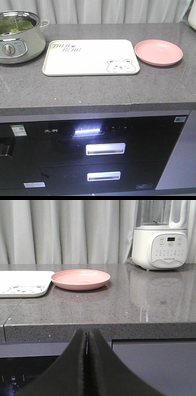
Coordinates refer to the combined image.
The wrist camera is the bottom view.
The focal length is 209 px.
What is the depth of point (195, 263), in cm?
104.3
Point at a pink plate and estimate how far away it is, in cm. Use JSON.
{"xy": [81, 279], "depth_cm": 74.3}
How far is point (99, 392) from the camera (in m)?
0.063
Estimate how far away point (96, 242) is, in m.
1.038
